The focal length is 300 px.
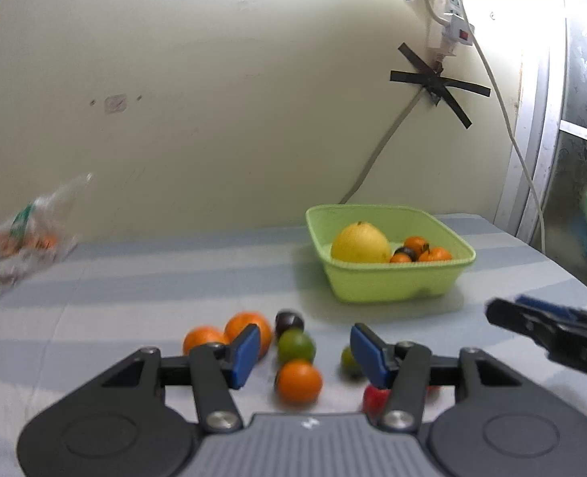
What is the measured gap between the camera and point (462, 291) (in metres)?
0.307

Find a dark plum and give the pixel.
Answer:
[405, 251]

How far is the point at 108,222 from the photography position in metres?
0.415

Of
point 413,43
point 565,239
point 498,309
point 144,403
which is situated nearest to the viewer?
point 144,403

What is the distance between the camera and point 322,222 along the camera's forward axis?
0.400 m

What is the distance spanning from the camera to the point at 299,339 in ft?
0.708

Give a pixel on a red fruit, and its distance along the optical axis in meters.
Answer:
[374,399], 0.170 meters

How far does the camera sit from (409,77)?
0.411 meters

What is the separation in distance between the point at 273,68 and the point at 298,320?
0.338 metres

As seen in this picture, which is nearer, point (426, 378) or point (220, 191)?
point (426, 378)

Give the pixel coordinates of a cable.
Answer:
(382, 145)

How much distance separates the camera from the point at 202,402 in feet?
0.213

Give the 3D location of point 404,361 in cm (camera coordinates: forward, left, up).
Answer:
(8.6, -3.6, -3.9)

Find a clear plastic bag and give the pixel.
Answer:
(22, 234)

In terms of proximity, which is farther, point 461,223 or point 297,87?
point 461,223

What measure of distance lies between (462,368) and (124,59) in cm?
48.1

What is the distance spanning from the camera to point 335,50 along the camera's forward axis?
1.237 feet

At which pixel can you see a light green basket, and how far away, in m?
(399, 284), 0.270 m

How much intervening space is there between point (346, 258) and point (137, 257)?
286 mm

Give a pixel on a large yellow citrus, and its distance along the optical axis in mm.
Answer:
(360,243), 297 mm

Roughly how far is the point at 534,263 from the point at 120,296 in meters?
0.585

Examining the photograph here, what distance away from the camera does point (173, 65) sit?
342mm

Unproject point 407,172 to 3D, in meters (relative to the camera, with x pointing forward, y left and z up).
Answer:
(0.491, -0.199, 0.119)
